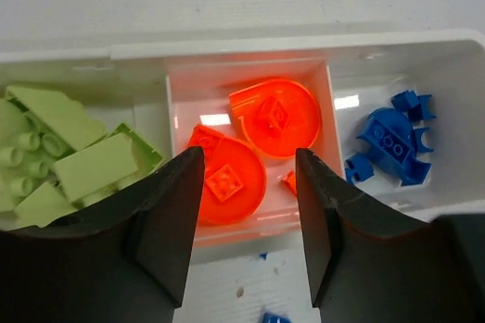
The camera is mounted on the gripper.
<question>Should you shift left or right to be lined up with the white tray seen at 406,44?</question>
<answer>Right</answer>
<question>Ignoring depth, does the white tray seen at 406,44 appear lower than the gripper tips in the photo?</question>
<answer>No</answer>
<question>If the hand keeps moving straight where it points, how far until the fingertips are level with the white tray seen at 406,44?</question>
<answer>~69 millimetres</answer>
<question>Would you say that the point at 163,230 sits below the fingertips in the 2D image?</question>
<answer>Yes</answer>
